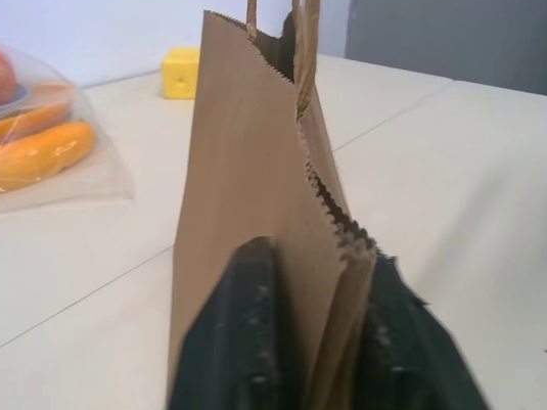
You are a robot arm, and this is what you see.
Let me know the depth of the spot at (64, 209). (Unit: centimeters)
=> Its depth is about 32.6 centimeters.
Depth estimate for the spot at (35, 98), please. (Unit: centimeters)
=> It's roughly 40.3 centimeters from the lens.
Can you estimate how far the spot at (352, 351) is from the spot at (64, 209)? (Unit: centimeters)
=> My estimate is 32.2 centimeters.
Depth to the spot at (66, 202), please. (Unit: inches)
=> Somewhere near 13.1 inches.
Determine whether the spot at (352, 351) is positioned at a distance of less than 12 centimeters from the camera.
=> yes
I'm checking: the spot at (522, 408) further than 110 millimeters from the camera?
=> yes
